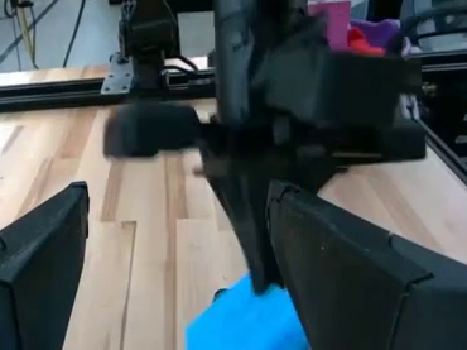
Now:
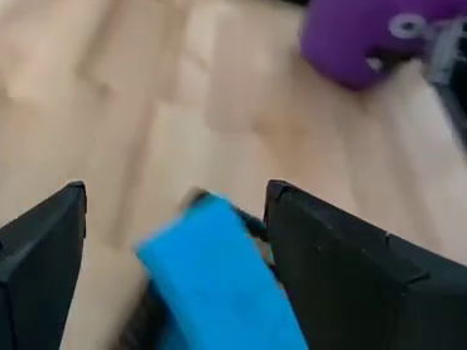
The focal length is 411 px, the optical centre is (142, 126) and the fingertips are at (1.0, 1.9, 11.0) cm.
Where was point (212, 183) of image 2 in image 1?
[235, 271]
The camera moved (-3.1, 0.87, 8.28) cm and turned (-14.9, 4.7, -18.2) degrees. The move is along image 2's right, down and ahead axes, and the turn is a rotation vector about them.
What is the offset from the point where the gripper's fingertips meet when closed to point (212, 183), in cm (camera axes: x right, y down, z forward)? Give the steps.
Same point in image 1: (235, 271)
Lens distortion: small
With the camera's turn undone = (235, 271) rotated by (14.9, -4.7, 18.2) degrees = (166, 174)
Disparity in x = 166 - 212 = -46 px
Pixels from centre = 166 - 142 = 24 px
Depth = (focal length * move right - pixels from centre * move ahead) / disparity = (411 * (-3.1) - 24 * 8.28) / (-46) = (-1274.1 - 198.72) / (-46) = -1472.82 / (-46) = 32.0 cm
Right of the camera = (x - centre x) * depth / focal length = (212 - 142) * 32.0 / 411 = 5.5 cm
Down from the camera = (y - centre y) * depth / focal length = (183 - 126) * 32.0 / 411 = 4.4 cm
From the fingertips = (right, down, depth) - fingertips = (5.5, 4.4, 32.0) - (1.0, 1.9, 11.0) = (4.5, 2.5, 21.0) cm
Is that point where the fingertips would close? no
